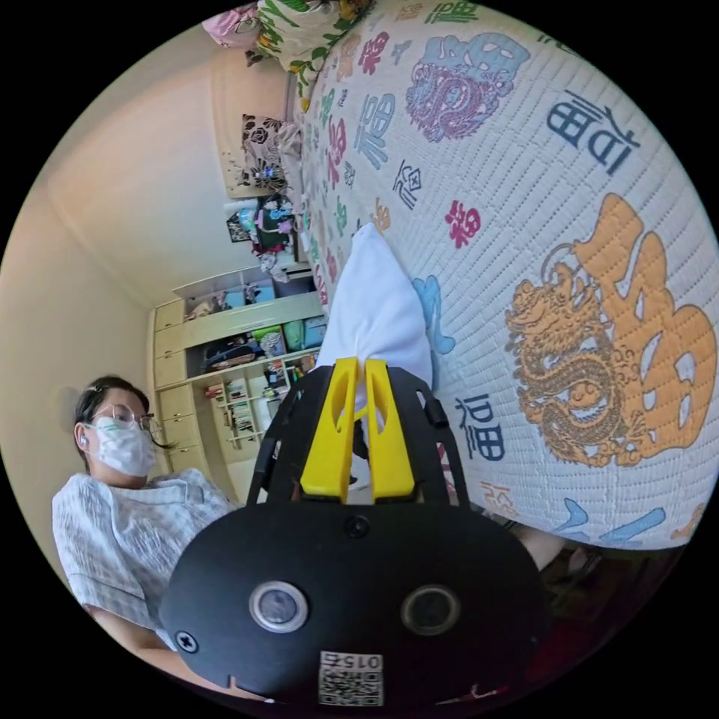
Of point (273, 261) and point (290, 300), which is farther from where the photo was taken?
point (290, 300)

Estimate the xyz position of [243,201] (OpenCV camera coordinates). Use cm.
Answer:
(-111.8, -154.5, 145.3)

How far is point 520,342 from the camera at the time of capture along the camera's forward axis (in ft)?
0.496

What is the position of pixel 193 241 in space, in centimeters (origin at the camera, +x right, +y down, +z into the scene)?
(-190.5, -140.4, 169.5)

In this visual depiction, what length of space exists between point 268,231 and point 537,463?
2215 millimetres

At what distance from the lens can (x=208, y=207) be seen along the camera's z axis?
1414 mm

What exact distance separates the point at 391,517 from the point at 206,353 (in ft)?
10.875

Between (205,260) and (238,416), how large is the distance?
2133mm

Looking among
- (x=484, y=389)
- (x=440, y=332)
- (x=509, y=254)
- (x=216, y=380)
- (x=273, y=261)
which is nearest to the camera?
(x=509, y=254)

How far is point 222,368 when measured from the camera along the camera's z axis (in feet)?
7.867

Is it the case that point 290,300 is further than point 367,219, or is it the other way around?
point 290,300

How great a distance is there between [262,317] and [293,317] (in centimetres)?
41.7

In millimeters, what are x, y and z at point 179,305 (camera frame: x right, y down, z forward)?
(-2685, -873, 2354)

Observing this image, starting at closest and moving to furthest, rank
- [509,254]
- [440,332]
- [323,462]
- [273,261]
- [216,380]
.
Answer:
[323,462] < [509,254] < [440,332] < [273,261] < [216,380]

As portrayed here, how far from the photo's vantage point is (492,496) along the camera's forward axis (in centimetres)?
21.0

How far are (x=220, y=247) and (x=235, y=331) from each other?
1089mm

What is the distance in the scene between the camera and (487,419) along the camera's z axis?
8.23 inches

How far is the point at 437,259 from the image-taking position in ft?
0.723

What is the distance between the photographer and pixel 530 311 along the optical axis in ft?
0.438

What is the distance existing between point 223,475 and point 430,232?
347.4 centimetres

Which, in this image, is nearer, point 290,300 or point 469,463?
point 469,463

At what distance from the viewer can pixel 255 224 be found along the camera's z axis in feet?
4.920

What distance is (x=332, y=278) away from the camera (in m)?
0.742
